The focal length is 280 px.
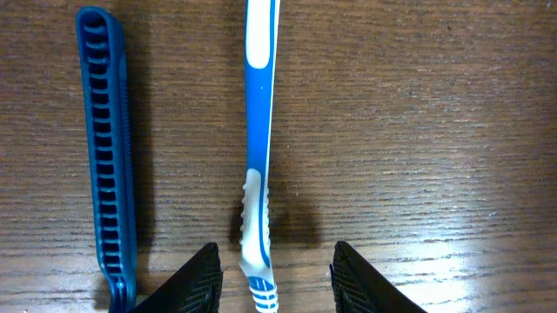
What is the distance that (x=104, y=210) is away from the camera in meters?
0.09

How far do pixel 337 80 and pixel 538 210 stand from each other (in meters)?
0.09

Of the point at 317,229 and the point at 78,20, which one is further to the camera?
the point at 317,229

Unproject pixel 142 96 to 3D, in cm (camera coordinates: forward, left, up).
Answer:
(9.6, 4.7, 2.1)

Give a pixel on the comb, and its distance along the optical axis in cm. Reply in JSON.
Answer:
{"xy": [110, 149], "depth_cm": 8.9}

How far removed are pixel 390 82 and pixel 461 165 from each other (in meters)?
0.04

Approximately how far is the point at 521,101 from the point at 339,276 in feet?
0.29

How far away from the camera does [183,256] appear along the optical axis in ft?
0.34

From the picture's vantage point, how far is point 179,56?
94 millimetres

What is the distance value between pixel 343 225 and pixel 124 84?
8.9cm

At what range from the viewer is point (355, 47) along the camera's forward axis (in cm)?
9.5

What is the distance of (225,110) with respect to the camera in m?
0.10

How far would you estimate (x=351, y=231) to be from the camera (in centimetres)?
10.5

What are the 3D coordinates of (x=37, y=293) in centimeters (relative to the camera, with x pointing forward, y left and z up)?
(10.6, 9.1, -5.2)

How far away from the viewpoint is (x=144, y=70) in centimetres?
9.5

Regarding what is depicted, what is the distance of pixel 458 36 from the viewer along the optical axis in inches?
3.75

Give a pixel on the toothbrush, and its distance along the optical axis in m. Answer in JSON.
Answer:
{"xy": [259, 174], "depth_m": 0.090}
